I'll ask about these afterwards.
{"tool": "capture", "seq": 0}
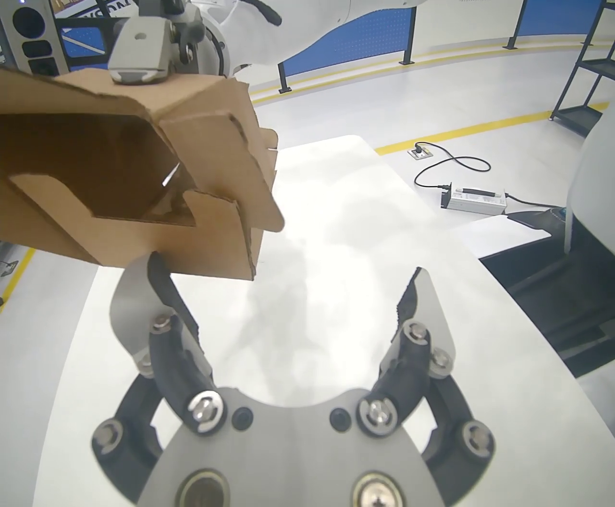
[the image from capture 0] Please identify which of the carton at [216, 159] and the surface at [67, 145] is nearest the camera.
carton at [216, 159]

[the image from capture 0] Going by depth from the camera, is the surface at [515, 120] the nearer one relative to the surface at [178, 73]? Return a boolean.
False

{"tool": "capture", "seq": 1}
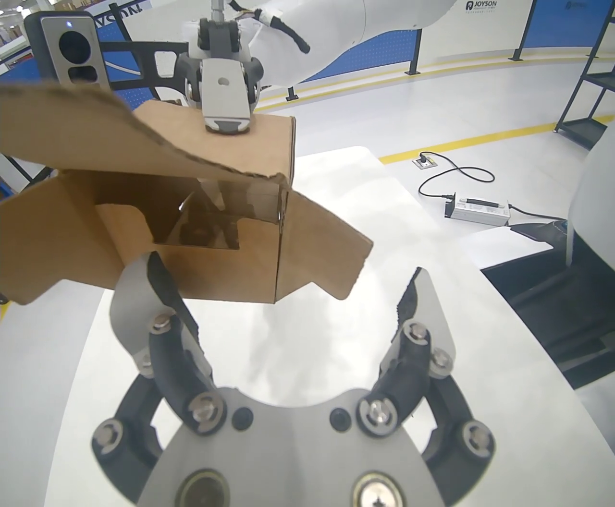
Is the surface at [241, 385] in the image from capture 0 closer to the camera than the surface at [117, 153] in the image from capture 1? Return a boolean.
False

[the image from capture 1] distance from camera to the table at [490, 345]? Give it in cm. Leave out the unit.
25.9

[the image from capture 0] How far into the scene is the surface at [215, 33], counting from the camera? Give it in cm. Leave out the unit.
18.4

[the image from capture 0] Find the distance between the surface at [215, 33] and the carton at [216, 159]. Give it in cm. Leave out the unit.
20.0

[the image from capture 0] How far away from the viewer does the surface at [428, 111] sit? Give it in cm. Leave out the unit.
180.9

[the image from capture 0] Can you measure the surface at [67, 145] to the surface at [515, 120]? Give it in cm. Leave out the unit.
244.6

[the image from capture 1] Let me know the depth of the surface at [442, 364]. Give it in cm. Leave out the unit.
7.5

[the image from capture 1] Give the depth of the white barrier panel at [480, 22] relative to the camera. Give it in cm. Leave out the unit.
225.4

